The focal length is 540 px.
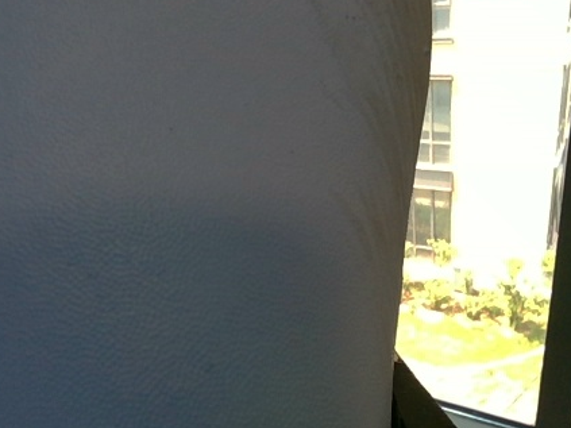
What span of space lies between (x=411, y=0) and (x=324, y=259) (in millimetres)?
40

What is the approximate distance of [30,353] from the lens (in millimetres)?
63

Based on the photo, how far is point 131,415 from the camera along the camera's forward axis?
0.202 ft

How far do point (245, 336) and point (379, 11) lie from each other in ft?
0.157

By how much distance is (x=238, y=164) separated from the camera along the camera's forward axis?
0.067m

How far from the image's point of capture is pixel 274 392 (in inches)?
2.55

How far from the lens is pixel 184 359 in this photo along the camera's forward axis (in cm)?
6.3

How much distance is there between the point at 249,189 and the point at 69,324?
26 millimetres

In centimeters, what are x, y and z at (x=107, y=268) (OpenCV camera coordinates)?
(-2.1, 0.6, 6.3)

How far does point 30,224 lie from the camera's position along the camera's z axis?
0.210 ft

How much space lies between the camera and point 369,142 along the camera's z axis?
0.243 ft

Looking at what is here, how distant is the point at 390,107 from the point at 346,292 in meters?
0.027

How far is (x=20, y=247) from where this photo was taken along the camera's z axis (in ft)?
0.209

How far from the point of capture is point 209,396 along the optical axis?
0.207ft

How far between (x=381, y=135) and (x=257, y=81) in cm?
1.9

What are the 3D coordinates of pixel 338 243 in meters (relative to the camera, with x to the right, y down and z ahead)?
(0.007, 0.004, 0.069)

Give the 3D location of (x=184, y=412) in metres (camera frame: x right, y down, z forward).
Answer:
(-0.012, 0.023, 0.062)
